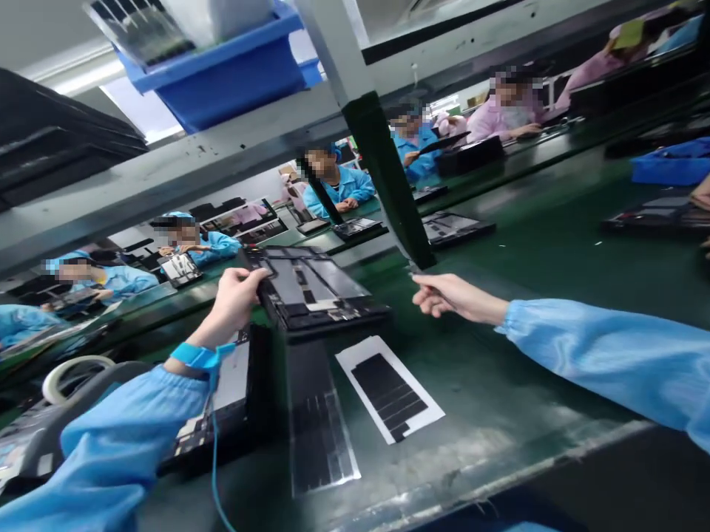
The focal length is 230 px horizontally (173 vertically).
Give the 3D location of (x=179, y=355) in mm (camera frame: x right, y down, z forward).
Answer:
(-175, 119, 208)

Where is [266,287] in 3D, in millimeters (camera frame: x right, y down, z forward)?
(-115, 38, 285)

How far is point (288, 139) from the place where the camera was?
78.2cm

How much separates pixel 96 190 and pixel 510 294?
2.209 feet

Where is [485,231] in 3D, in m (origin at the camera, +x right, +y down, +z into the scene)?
(0.296, -0.105, 0.574)

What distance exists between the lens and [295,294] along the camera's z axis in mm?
286

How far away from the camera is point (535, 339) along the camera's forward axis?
0.241 metres

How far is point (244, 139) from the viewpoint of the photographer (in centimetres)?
32.7

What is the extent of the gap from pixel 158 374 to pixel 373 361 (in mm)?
264

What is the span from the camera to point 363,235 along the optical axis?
0.853 meters

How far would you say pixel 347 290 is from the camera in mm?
334

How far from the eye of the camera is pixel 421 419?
259 mm

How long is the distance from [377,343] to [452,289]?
162mm

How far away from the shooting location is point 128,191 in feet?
1.025

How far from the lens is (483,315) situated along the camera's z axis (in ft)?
0.969

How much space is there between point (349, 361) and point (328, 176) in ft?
4.294

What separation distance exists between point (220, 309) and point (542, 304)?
1.120ft
